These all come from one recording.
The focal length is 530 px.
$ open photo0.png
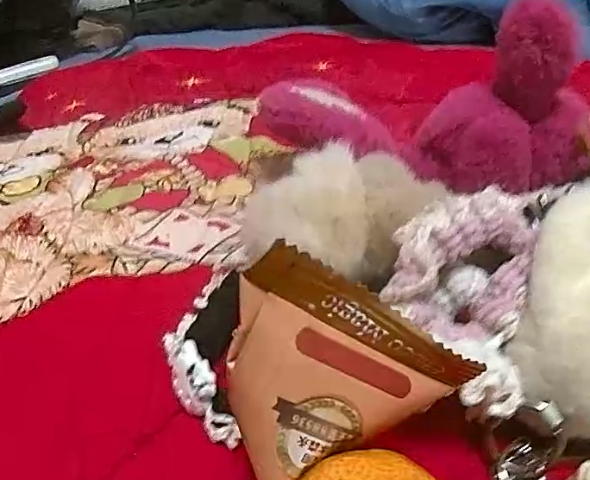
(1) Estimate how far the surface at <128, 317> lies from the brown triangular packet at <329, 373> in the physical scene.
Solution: Approx. 0.129 m.
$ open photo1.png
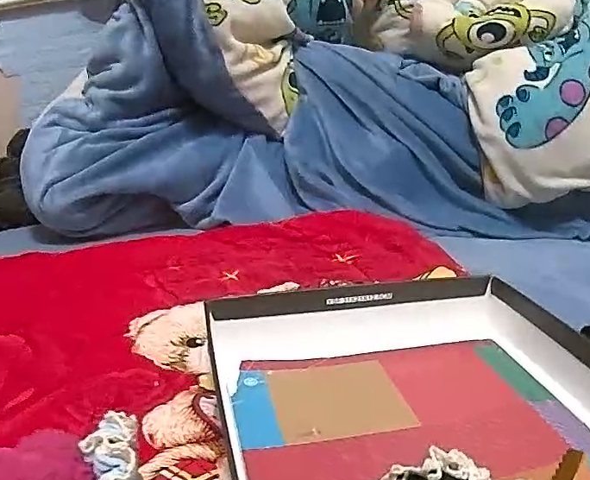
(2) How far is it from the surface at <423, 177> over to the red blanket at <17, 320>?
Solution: Approx. 0.582 m.
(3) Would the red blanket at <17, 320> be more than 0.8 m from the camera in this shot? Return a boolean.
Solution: False
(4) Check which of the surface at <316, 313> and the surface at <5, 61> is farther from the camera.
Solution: The surface at <5, 61>.
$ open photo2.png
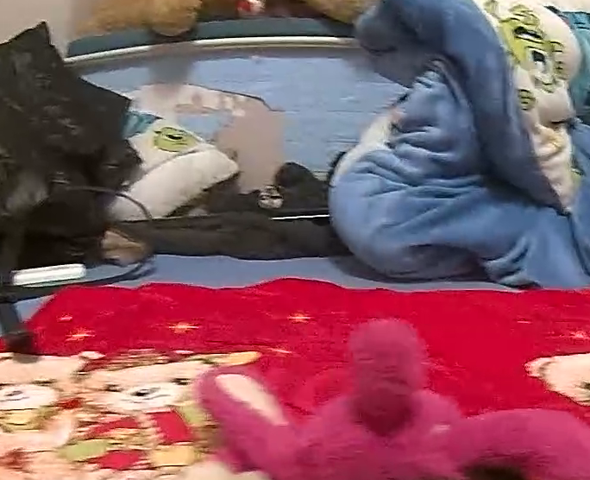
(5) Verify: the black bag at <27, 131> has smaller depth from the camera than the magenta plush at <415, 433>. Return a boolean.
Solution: False
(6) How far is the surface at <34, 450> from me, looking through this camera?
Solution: Approx. 0.332 m.
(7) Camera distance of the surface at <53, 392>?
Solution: Approx. 0.424 m.
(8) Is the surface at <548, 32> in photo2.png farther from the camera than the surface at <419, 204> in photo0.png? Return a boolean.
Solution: True
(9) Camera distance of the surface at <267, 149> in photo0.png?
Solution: Approx. 0.358 m.
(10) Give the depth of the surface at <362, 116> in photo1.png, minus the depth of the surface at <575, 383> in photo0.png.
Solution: 0.672 m.
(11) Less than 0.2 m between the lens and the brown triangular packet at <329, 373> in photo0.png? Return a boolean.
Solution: True
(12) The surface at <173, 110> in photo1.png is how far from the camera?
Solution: Approx. 0.763 m.
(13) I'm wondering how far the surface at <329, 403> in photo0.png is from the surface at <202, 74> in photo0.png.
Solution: Approx. 0.487 m.
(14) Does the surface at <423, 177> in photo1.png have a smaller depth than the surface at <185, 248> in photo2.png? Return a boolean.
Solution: True
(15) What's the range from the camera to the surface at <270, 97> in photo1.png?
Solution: Approx. 0.763 m.
